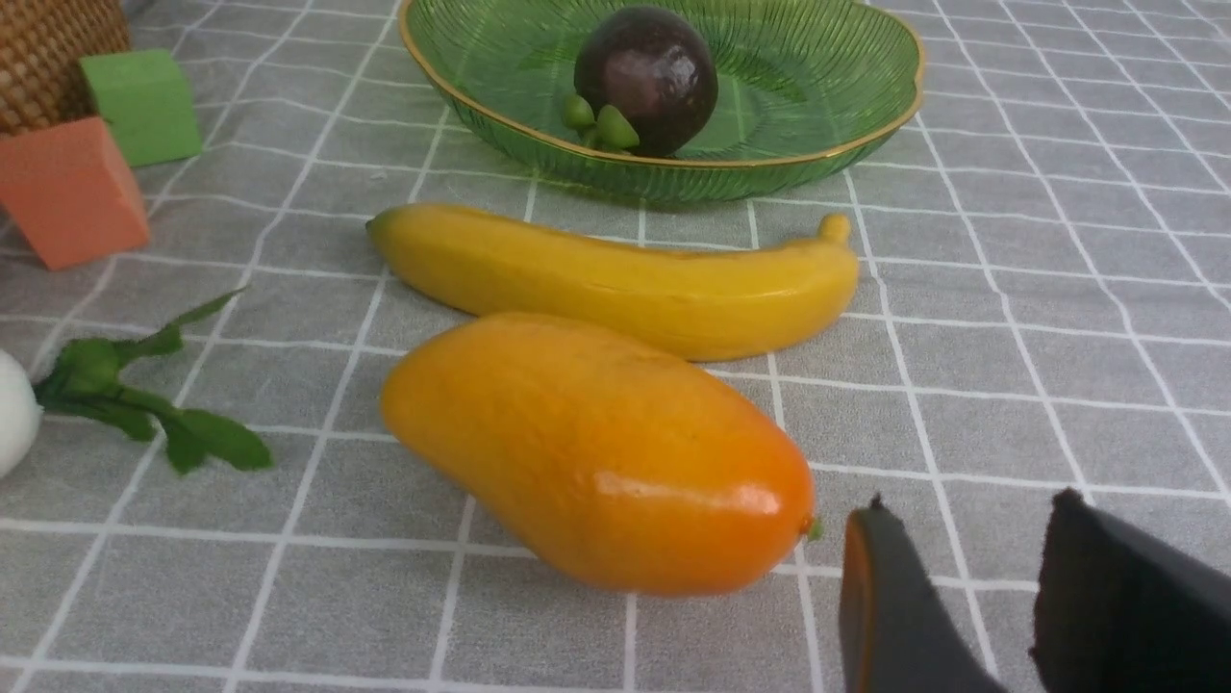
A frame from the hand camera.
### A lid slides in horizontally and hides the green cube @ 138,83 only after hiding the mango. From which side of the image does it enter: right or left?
Right.

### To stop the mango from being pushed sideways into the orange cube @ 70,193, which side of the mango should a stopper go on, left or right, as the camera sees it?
Left.

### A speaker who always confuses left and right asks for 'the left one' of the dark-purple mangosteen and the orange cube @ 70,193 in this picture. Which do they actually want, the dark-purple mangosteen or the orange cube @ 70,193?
The dark-purple mangosteen.

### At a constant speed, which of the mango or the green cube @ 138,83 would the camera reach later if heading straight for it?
The green cube.

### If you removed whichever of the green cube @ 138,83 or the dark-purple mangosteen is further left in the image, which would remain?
The dark-purple mangosteen.

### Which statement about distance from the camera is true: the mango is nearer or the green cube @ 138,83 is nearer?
The mango is nearer.

